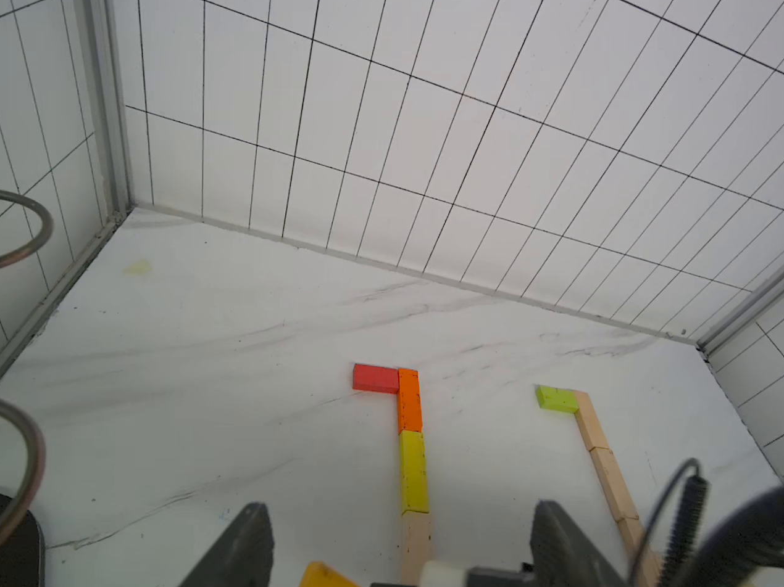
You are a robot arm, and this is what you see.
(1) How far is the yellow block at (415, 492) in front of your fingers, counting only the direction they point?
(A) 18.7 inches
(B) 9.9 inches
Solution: B
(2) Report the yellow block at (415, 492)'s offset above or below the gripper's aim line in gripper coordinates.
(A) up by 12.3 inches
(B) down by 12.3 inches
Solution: B
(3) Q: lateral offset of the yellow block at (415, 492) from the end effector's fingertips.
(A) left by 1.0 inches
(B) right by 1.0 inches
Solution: B
